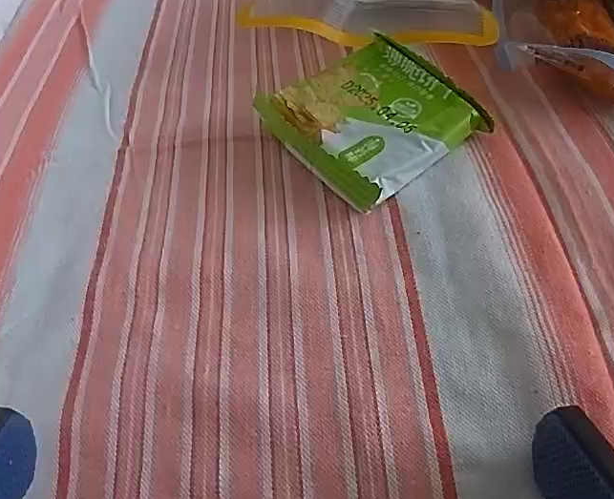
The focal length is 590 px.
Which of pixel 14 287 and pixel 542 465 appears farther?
pixel 14 287

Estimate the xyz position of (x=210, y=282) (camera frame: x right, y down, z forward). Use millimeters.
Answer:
(-26, 9, 158)

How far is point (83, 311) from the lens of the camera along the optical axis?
154 mm

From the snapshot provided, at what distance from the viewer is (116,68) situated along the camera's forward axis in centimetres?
23.7

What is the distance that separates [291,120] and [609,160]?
0.350 ft

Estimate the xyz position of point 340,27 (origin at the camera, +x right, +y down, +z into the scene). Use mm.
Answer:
(13, -85, 212)

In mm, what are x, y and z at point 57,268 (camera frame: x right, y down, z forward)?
(-75, 6, 165)

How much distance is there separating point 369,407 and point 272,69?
14.2 cm

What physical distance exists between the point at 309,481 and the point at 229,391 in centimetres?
3.0

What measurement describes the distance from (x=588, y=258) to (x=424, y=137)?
6.2cm

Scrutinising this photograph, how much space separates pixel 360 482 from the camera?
0.390ft

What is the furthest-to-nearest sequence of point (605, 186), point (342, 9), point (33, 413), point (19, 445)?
point (342, 9)
point (605, 186)
point (33, 413)
point (19, 445)

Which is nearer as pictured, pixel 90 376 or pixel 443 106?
pixel 90 376

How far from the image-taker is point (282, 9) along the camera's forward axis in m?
0.22

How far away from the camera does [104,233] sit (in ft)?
0.57

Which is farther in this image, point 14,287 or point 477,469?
point 14,287

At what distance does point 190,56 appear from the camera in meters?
0.24

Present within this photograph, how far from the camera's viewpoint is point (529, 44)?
18.8cm

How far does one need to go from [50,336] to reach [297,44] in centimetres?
15.0

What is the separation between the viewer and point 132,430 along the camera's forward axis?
0.13 m

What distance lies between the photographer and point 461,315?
14.4 cm

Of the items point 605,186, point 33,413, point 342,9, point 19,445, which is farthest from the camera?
point 342,9

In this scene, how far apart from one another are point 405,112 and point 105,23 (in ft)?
0.56
